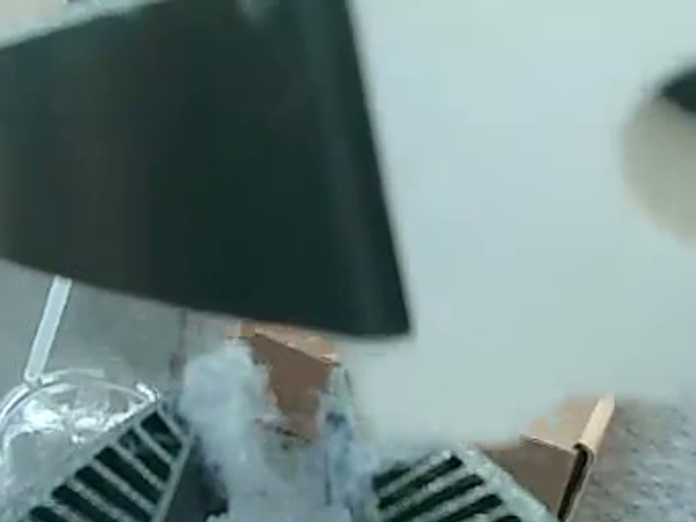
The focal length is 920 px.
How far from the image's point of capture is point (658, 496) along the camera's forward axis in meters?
0.341

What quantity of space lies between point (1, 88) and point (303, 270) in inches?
1.09

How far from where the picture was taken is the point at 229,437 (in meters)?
0.121

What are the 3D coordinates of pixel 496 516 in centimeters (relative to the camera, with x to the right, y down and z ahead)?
(1.6, 2.8, 10.2)

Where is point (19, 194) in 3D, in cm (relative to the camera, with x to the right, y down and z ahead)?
(-2.6, -0.5, 7.1)

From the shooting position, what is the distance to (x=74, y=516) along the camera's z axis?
0.101 metres

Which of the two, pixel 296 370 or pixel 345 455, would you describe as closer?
pixel 345 455

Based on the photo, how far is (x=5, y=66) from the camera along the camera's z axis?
67 millimetres

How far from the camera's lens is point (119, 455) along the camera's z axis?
0.114 meters

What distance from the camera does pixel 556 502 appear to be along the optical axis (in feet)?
0.986

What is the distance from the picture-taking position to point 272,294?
0.211 feet

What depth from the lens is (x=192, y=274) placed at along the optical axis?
66mm

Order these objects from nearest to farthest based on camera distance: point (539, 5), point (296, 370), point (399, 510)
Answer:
1. point (539, 5)
2. point (399, 510)
3. point (296, 370)

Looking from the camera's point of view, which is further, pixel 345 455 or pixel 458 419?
pixel 345 455

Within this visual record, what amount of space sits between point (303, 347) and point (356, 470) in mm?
212

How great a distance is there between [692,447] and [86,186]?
34.5cm

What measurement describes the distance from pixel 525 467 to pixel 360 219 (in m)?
0.257

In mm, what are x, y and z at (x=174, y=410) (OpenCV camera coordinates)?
(-23, 20, 122)

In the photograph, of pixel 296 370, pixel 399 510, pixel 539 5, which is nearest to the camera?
pixel 539 5

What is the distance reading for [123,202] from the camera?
2.62 inches

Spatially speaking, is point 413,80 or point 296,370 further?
point 296,370
